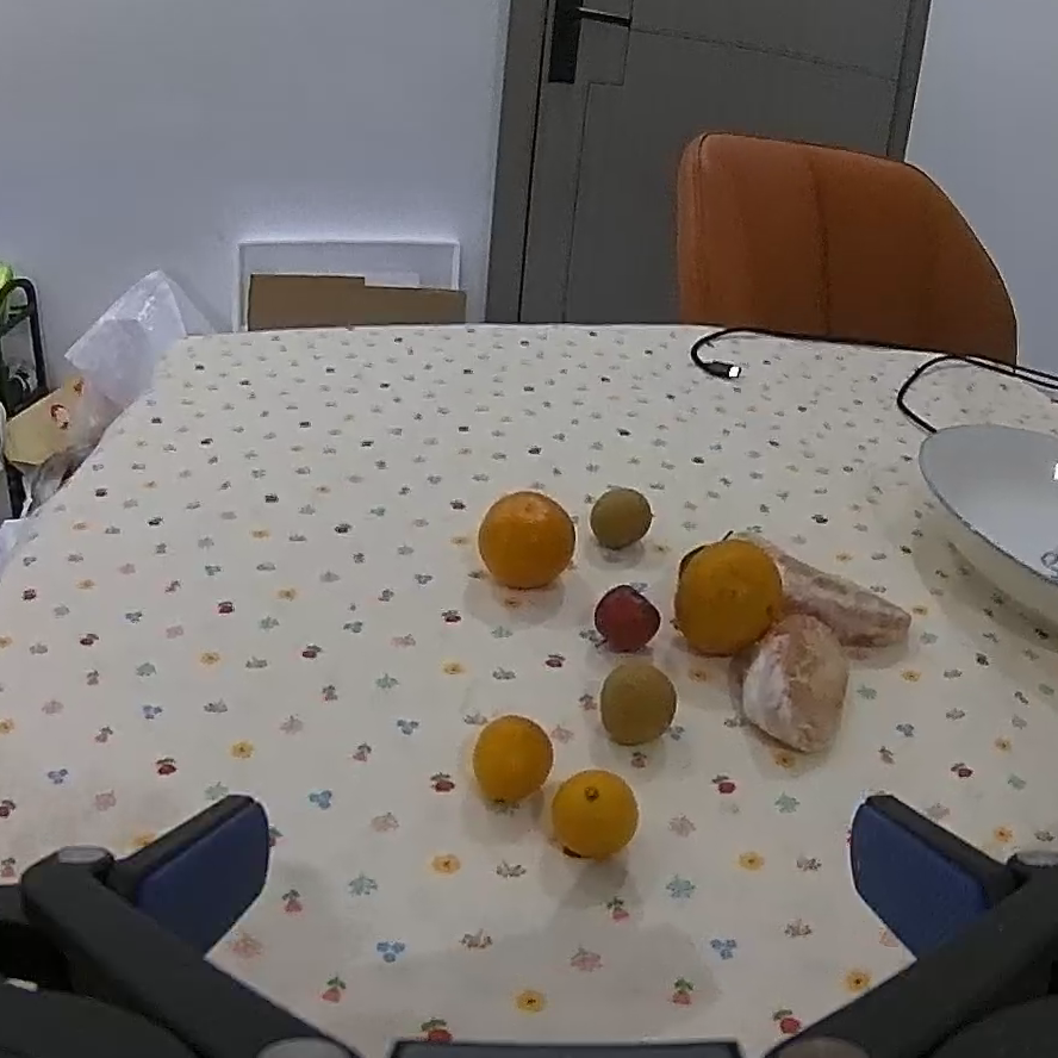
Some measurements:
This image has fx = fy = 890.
* **true width of the brownish-green round fruit @ 636,698:** 25 mm
* **the brownish-green round fruit @ 636,698 distance to camera:** 283 mm
